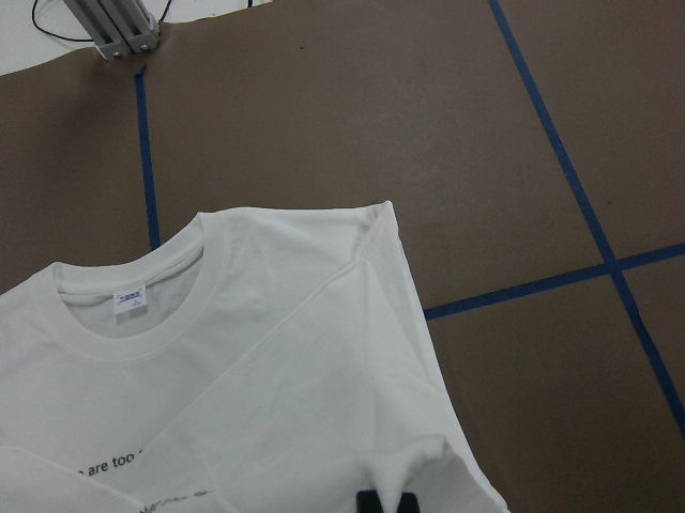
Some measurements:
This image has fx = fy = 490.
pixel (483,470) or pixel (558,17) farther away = pixel (558,17)
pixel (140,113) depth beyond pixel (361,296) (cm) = 10
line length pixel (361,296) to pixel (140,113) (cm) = 32
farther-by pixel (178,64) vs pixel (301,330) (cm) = 13
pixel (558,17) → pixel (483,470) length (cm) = 46
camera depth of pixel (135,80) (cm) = 55
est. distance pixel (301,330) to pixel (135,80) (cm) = 35
